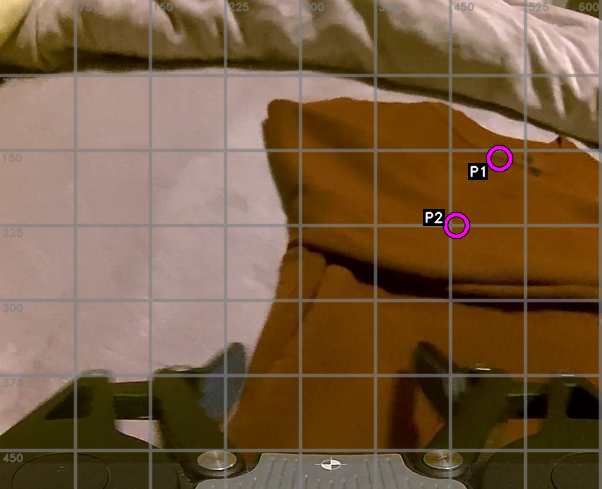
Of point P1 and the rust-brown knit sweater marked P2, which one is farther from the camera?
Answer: Point P1
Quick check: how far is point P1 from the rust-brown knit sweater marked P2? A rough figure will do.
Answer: 13 cm
